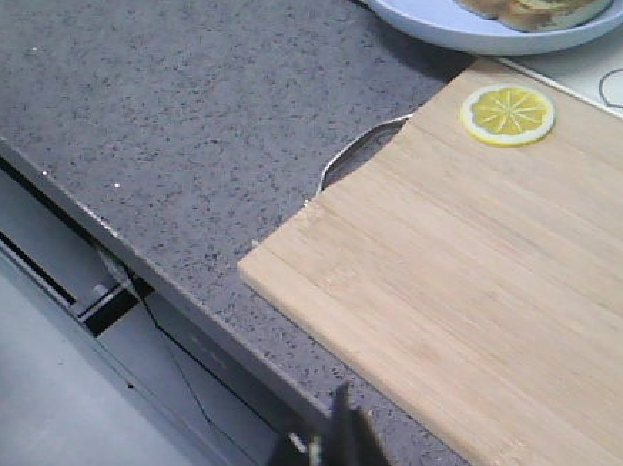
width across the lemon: 57 millimeters.
